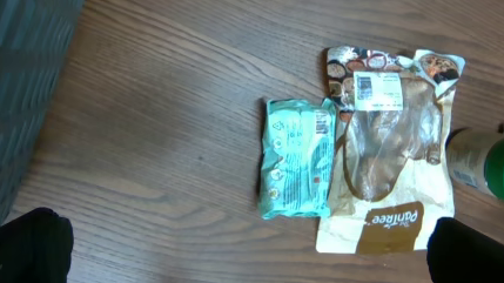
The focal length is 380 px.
With respect to the fingers, the jar is located on the right.
To bring the tool in line with the pale green packet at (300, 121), nudge it right.
The pale green packet lies ahead of the gripper tips, along the gripper axis, by 26 cm.
